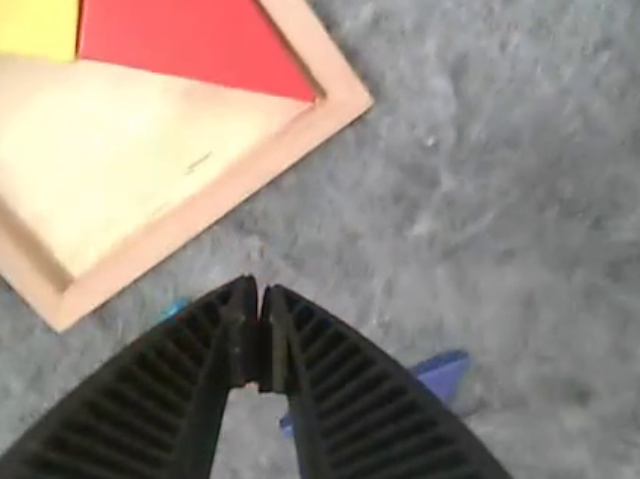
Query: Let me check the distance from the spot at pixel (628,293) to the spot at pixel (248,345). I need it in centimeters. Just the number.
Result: 17
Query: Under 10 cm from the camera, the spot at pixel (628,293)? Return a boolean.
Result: False
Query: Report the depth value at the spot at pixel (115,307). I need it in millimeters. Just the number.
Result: 224
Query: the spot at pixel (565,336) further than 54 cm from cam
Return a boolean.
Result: False
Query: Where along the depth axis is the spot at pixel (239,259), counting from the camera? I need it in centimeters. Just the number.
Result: 22
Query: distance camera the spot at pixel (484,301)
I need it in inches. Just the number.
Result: 9
